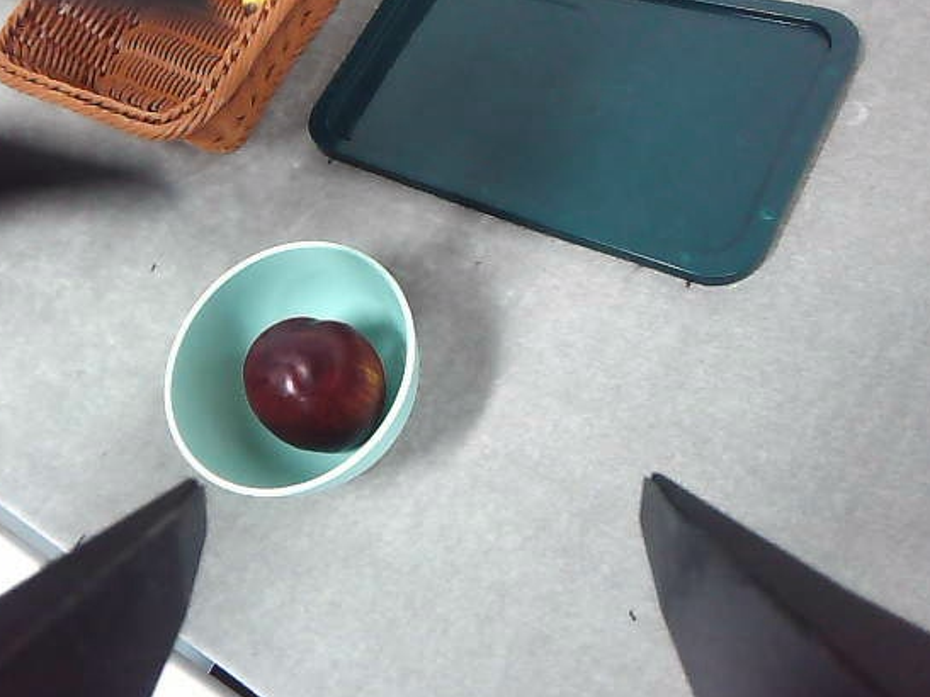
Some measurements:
the plum L/R of the fingertips:
Left
the dark green tray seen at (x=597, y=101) horizontal side vs hand:
Right
the plum forward offset from the jaw tips along the approach axis:
190 mm
the dark green tray forward distance from tips along the approach axis:
322 mm
